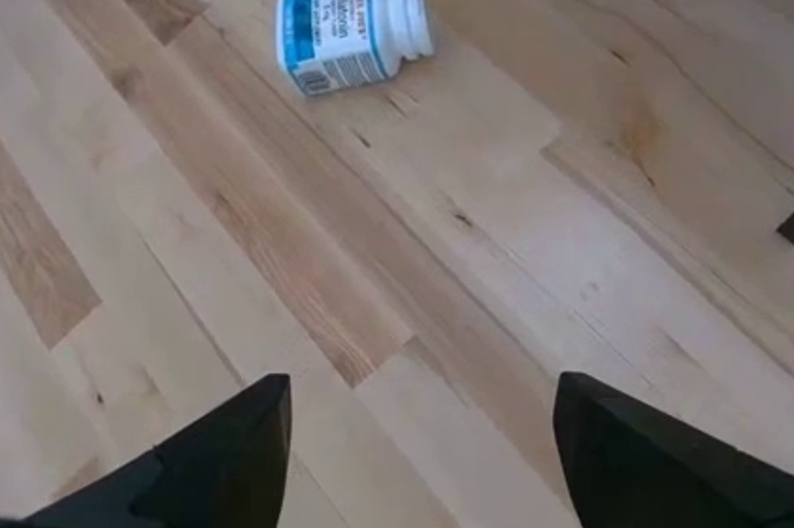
Is the gripper going to be short of the small bottle @ (351,25) even after moving 10 cm in the direction it points? Write 1 for yes and 0 for no.
1
What move in the plane perpendicular to the gripper's axis makes the tool tip face the small bottle @ (351,25) head-on? Answer in cm. Tell me briefly.
About 2.2 cm to the left and 7.8 cm up.
